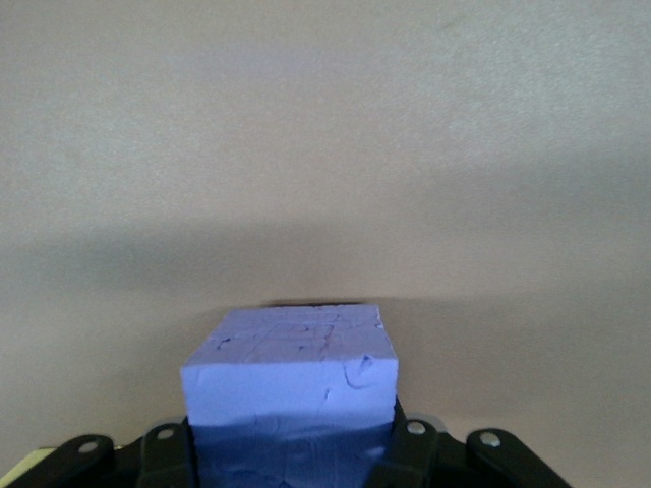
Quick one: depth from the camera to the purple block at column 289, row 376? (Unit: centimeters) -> 10.9
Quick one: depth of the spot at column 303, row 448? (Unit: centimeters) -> 11.3
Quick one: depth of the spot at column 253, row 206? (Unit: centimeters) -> 17.4
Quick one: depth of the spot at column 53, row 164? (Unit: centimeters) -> 17.6
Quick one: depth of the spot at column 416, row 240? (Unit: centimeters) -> 17.4
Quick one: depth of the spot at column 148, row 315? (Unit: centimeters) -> 18.8
